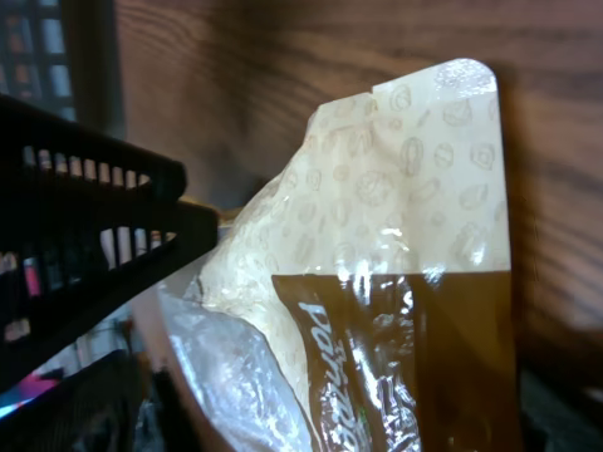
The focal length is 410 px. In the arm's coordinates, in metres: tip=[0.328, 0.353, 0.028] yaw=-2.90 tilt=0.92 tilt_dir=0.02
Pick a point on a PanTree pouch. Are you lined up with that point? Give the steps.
PanTree pouch: pixel (356, 265)
Going straight down, the gripper lands at: (364, 356)
Error right in the image ≈ -0.005 m
Error up in the image ≈ 0.022 m
Image right, in the arm's axes = (cos(yaw), sin(yaw)) = (cos(-2.90), sin(-2.90)) = (-0.971, -0.239)
Image up, in the arm's axes = (-sin(yaw), cos(yaw)) = (0.239, -0.971)
Move = error right * image right + error up * image up = -0.005 * (-0.971, -0.239) + 0.022 * (0.239, -0.971) = (0.010, -0.020) m
New position = tip + move = (0.328, 0.353) + (0.010, -0.020) = (0.338, 0.333) m
Distance to move = sqrt(0.010^2 + (-0.020)^2) = 0.022 m
Lined up (within 0.02 m)? 0.022 >= 0.02, so no
